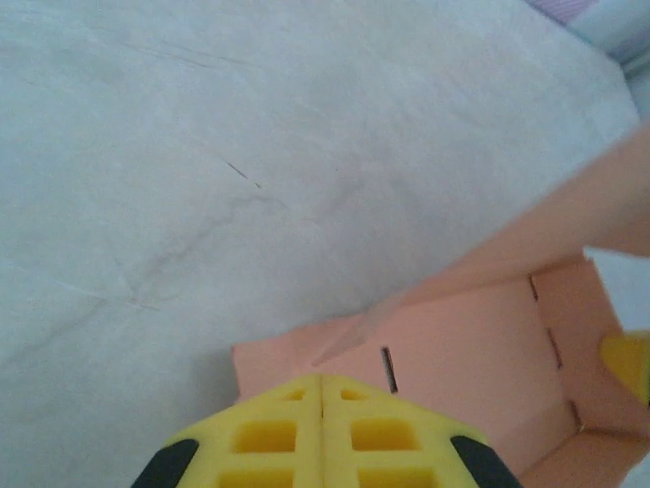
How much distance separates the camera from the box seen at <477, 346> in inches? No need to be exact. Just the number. 9
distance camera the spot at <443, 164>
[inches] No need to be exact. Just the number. 10
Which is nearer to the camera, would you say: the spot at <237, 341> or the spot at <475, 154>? spot at <237, 341>
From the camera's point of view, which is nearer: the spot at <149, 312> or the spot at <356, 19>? spot at <149, 312>
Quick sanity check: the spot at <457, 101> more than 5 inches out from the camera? yes
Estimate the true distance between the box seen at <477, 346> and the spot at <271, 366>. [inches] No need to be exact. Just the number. 5
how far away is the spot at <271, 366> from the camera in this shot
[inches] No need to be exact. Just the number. 6
